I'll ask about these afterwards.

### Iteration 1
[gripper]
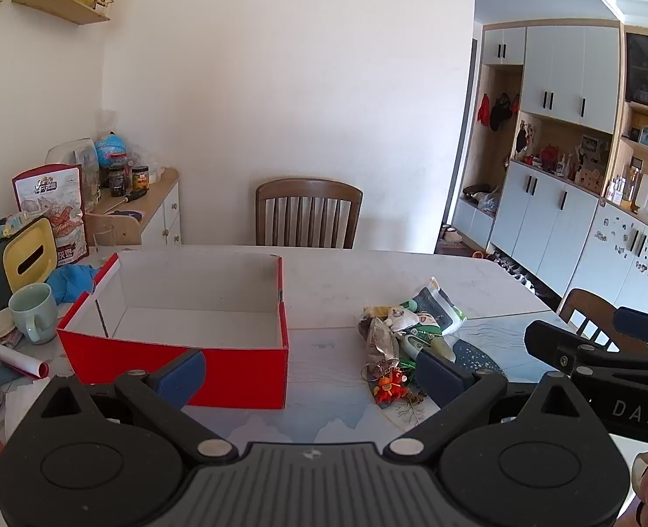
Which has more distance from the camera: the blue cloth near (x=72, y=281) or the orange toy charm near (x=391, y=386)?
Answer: blue cloth
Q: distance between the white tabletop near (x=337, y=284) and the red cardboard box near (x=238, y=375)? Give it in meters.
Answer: 0.368

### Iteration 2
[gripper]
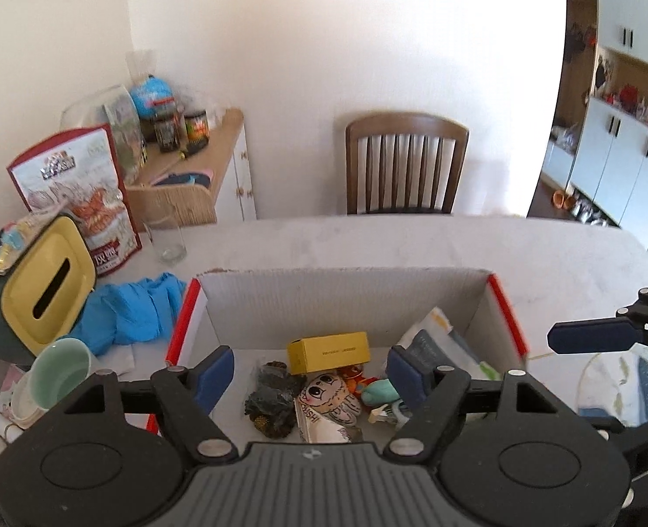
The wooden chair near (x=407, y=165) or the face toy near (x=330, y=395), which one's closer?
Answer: face toy
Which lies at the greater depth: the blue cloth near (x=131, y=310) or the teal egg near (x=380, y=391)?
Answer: blue cloth
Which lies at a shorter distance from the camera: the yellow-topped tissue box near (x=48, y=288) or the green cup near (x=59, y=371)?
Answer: green cup

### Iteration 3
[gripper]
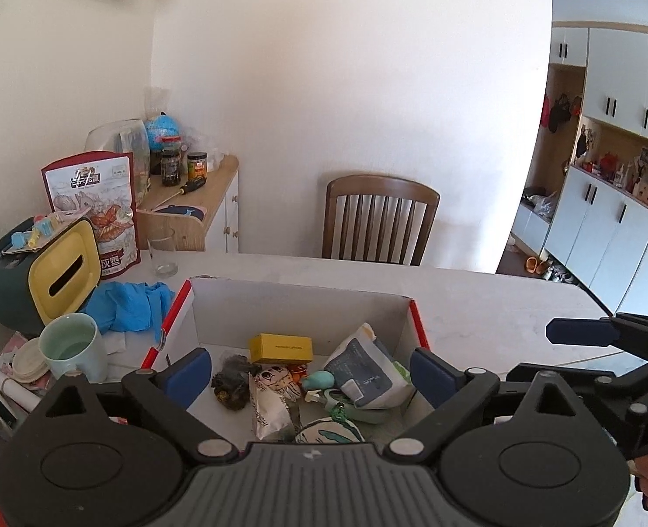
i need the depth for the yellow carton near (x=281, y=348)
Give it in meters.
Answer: 0.373
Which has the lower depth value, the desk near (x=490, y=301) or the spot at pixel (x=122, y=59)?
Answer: desk near (x=490, y=301)
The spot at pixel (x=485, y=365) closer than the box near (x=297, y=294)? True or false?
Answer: false
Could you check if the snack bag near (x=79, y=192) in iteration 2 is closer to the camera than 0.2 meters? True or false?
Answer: false
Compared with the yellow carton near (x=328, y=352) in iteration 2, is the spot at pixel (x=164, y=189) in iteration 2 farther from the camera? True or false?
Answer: true
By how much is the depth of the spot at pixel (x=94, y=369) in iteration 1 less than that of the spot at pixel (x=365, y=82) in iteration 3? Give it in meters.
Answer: 0.754
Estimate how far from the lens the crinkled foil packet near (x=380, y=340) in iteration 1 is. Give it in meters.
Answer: 0.438
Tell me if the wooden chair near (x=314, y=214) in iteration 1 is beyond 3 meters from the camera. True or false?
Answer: false
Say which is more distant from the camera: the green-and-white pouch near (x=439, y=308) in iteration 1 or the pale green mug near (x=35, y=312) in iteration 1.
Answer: green-and-white pouch
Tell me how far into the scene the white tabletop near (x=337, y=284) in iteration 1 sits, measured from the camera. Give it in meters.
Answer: 0.676
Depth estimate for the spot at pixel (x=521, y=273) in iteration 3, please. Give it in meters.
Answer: 2.402
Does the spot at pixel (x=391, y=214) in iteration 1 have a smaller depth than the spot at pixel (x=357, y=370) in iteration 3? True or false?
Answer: false
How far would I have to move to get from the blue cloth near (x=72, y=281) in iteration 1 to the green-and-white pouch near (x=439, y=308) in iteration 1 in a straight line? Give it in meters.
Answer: 0.680
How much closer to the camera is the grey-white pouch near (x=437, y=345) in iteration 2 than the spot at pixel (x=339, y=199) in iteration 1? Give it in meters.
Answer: 1.097
